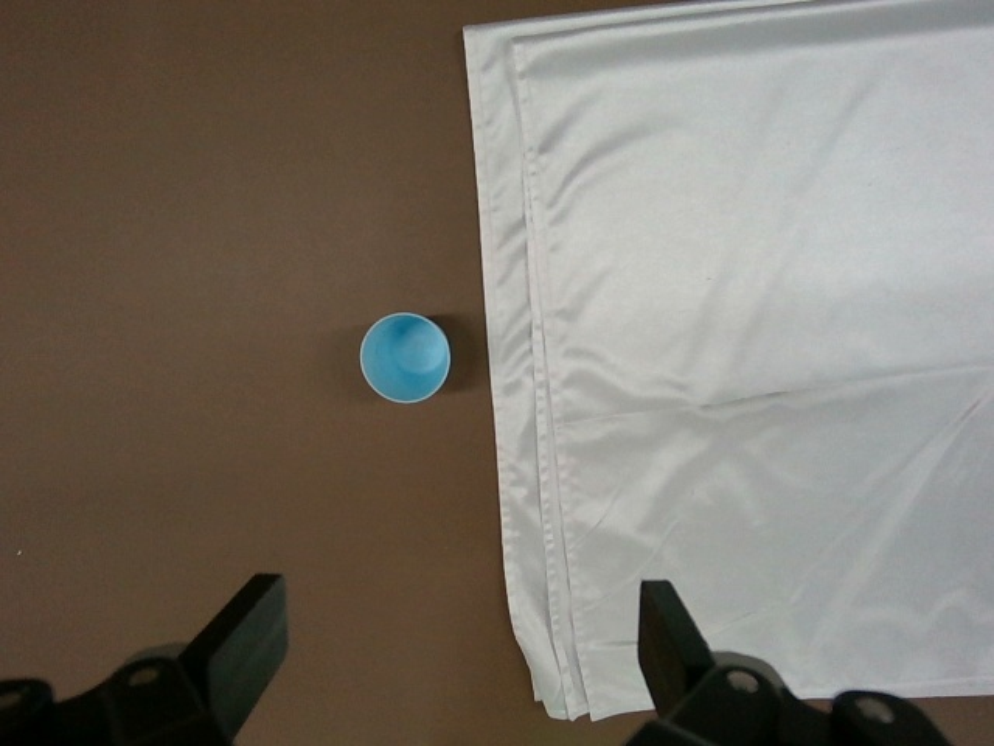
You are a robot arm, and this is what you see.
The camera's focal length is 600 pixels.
> Give the lateral move that would center the gripper on the small light-blue plastic cup. Report lengths in m. Answer in a sentence.
It's 0.084 meters to the left.
> What up/down adjustment of the end effector, in its own frame, centers it on the small light-blue plastic cup? Report lengths in m. Tell me briefly.
Just 0.046 meters up.
> Find the distance between the small light-blue plastic cup and the camera. Report lengths in m. Tell me briefly.
Roughly 0.592 meters from the viewpoint.
